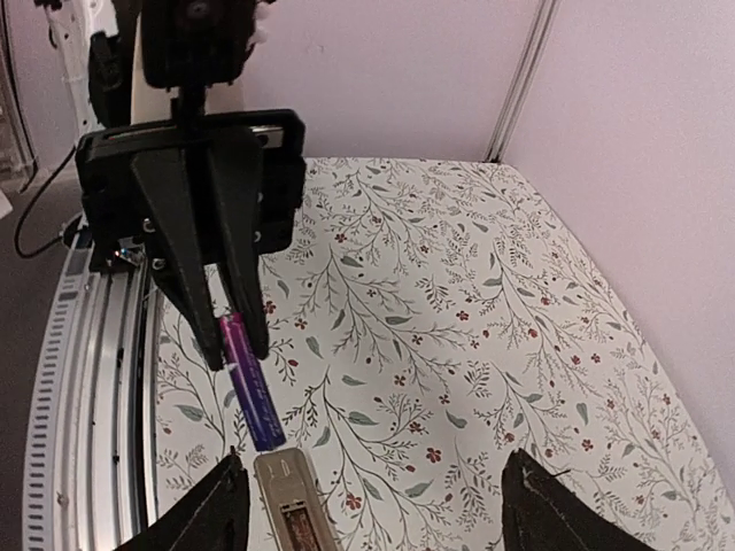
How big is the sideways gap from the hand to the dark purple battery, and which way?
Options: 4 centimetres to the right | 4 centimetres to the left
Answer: 4 centimetres to the left
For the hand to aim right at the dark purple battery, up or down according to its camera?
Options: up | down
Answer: up
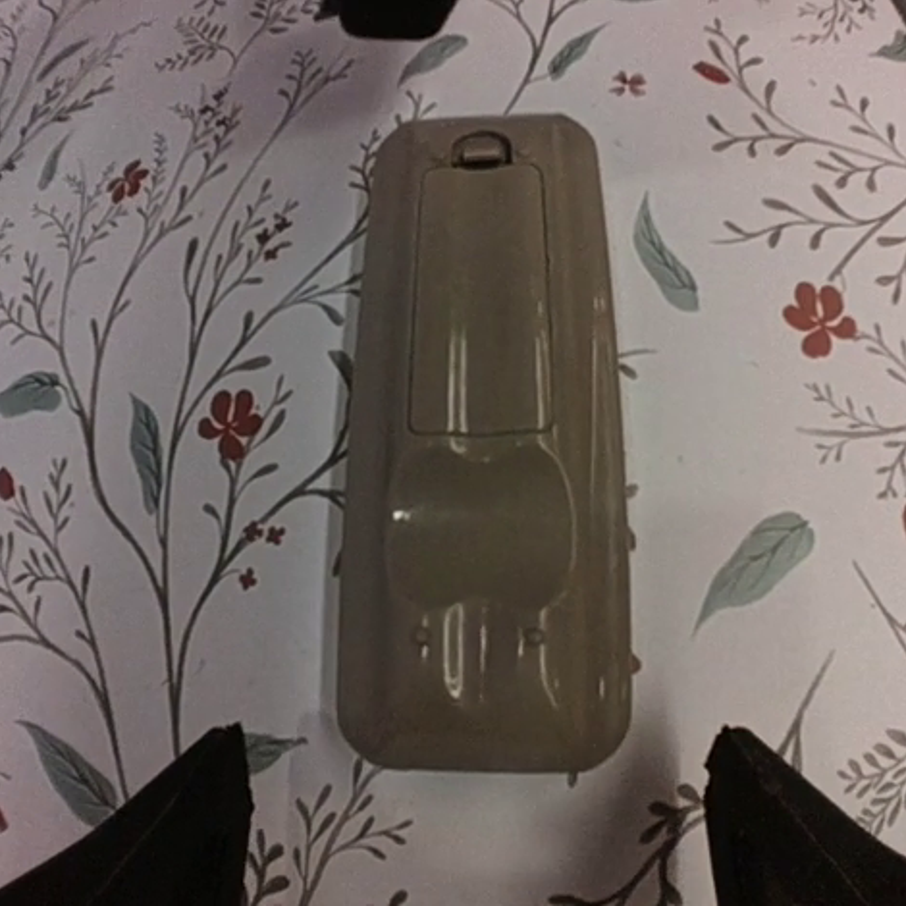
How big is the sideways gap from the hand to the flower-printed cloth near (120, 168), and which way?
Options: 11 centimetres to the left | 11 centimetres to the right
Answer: 11 centimetres to the left
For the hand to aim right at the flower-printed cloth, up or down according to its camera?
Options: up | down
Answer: up
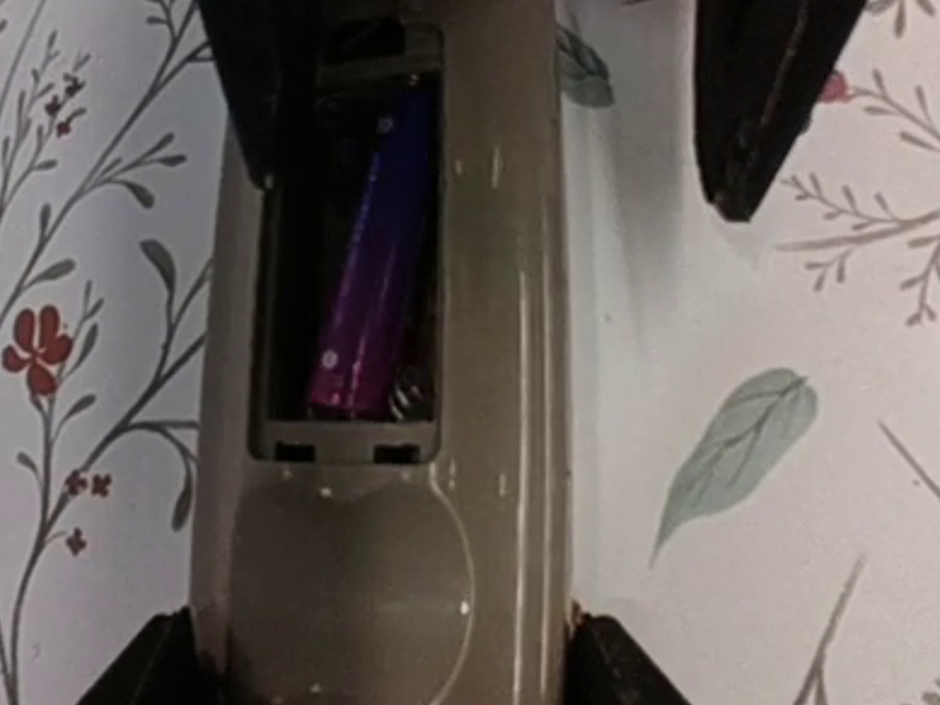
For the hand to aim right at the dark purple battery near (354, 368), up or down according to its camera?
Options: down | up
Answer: up
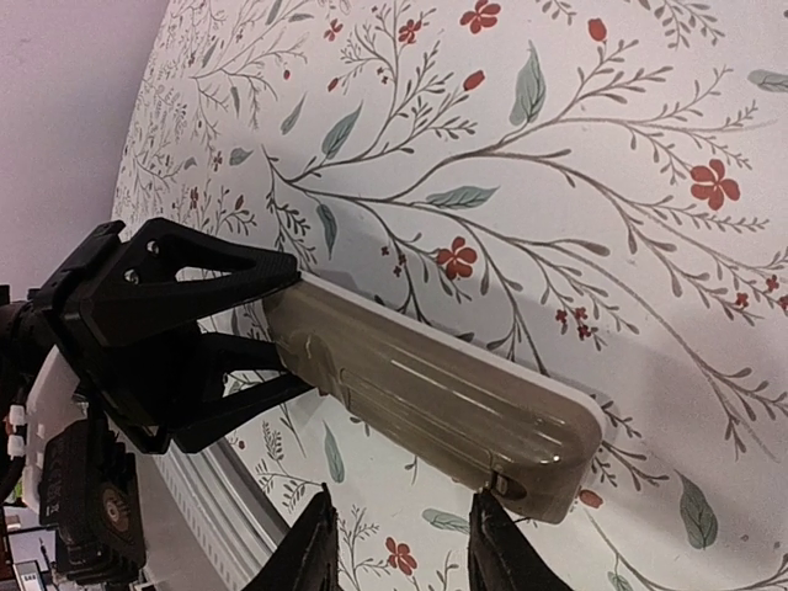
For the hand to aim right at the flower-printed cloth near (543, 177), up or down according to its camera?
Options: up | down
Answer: up
